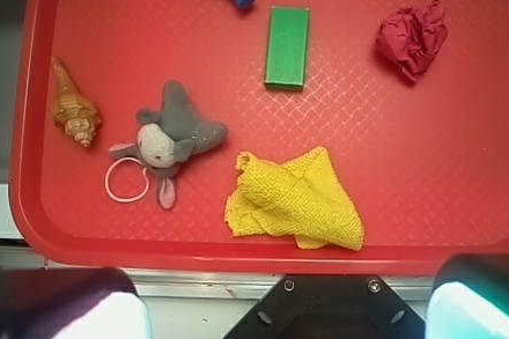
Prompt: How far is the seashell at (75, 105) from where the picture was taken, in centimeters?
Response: 27 centimeters.

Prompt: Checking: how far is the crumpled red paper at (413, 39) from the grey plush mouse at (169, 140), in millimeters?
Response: 187 millimeters.

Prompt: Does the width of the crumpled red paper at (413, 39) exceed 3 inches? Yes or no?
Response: No.

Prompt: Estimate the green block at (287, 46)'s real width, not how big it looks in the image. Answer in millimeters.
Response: 30 millimeters.

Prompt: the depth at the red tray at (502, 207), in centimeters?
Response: 29 centimeters.

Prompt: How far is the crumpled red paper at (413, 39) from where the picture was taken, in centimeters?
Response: 27 centimeters.

